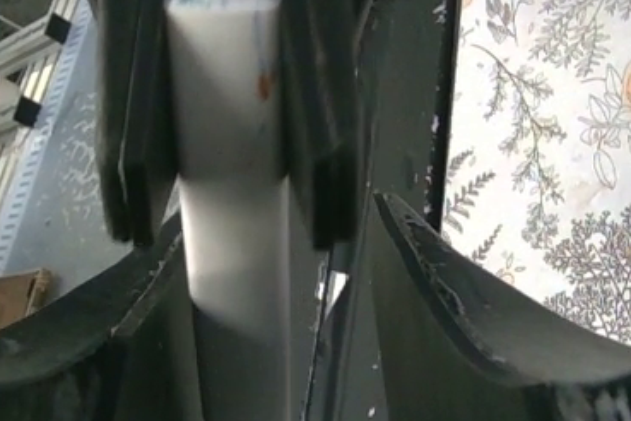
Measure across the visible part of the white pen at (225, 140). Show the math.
Real size ≈ 1.1 cm
Edge pixels: (178, 143), (281, 138)
Size in pixels = √((281 - 178)² + (143 - 138)²) = 103 px
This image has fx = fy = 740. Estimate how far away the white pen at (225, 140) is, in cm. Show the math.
Depth = focal length × real size / size in pixels = 740 × 1.1 / 103 = 7.9 cm
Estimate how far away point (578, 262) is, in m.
0.323
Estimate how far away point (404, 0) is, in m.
0.477
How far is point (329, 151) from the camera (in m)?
0.073
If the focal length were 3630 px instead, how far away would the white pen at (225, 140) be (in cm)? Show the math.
Depth = focal length × real size / size in pixels = 3630 × 1.1 / 103 = 38.8 cm
